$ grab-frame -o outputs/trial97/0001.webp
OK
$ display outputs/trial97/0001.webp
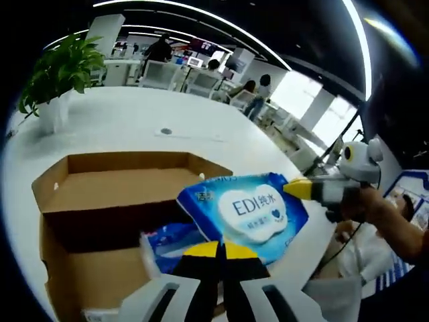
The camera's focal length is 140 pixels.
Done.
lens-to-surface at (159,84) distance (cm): 149.0
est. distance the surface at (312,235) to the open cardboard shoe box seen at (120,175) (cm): 58.3
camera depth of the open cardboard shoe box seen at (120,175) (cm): 22.4
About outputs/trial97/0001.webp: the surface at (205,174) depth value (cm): 28.3
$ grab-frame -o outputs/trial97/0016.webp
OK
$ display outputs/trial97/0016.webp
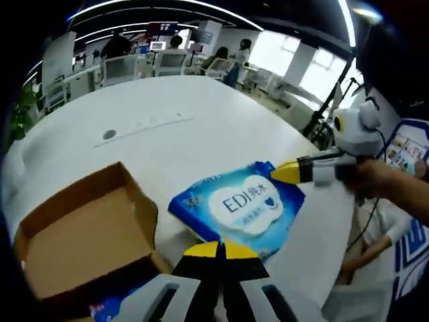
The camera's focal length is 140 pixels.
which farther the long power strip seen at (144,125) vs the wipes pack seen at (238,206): long power strip
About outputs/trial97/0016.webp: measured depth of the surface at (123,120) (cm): 31.4
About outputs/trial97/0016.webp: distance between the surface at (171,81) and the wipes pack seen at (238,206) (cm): 78.3
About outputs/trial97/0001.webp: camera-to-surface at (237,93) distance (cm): 238.9
